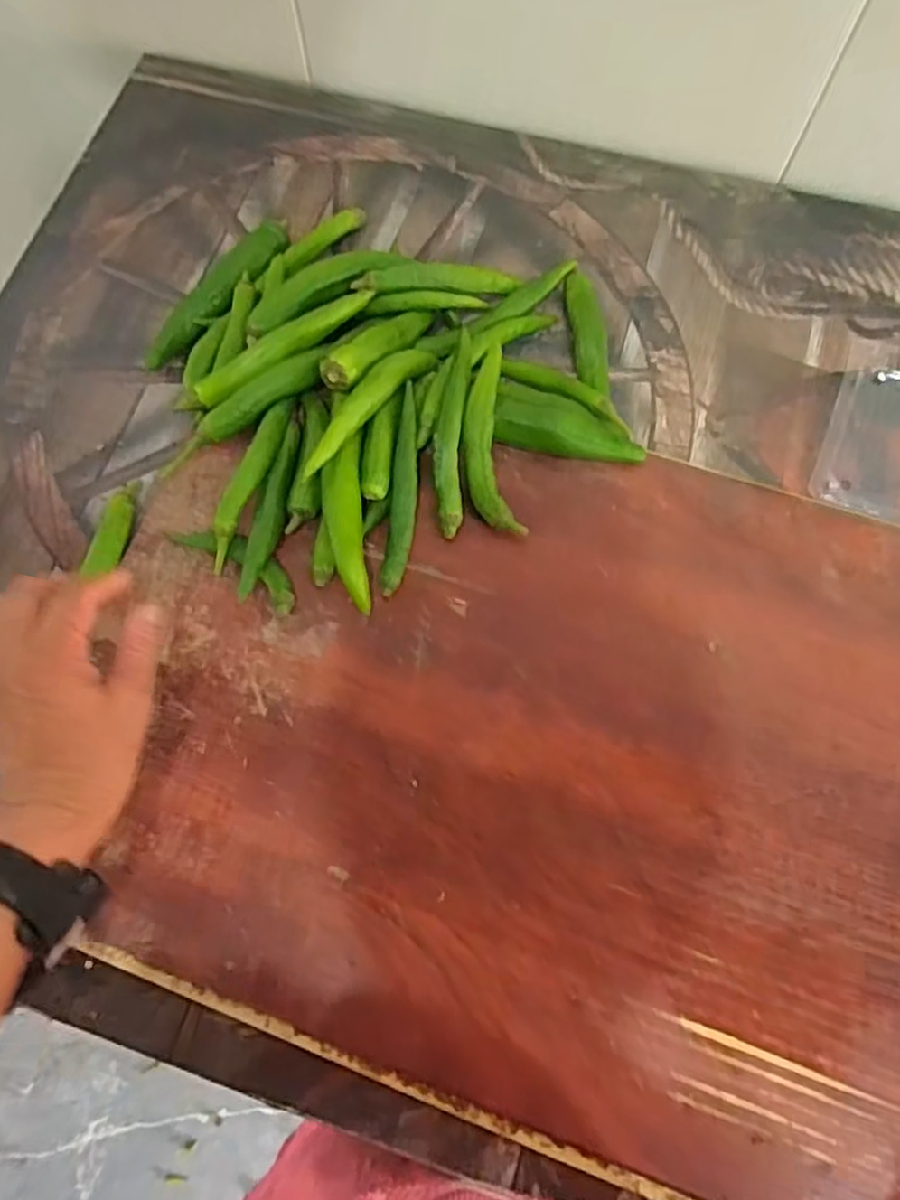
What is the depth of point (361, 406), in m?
0.453
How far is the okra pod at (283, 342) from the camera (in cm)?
47.9
